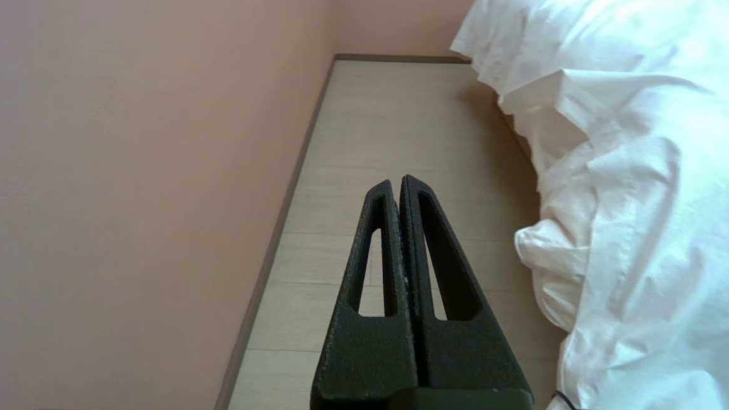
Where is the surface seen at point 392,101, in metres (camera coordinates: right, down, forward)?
(0.130, -0.484, 1.934)

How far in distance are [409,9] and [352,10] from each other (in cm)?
31.4

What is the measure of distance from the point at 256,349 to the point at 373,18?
78.20 inches

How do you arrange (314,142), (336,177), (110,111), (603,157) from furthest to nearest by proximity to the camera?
(314,142)
(336,177)
(603,157)
(110,111)

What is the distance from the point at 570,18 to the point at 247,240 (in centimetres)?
85.9

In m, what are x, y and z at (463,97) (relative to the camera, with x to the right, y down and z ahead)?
(0.474, -0.515, 1.997)

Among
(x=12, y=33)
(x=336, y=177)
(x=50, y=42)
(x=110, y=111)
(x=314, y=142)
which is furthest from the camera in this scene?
(x=314, y=142)

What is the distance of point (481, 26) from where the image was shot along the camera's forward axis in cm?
154.6

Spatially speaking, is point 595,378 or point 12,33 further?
point 595,378

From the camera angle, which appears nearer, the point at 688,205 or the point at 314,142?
the point at 688,205

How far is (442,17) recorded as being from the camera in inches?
90.63

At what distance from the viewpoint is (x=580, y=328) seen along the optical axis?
543mm

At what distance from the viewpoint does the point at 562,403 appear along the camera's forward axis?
0.522 metres

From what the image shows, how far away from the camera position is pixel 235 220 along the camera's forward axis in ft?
2.535

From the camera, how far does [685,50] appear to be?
0.639 metres

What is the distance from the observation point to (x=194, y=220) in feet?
1.956

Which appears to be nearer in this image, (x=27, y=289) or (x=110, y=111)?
(x=27, y=289)

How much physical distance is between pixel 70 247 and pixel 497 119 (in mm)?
1729

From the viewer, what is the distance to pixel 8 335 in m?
0.292

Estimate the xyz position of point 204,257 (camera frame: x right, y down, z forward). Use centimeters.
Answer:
(-25.0, 8.2, 63.8)

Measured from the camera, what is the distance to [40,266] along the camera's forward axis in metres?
0.318

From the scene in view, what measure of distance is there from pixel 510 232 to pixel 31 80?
1123 millimetres

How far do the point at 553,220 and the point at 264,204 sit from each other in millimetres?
630
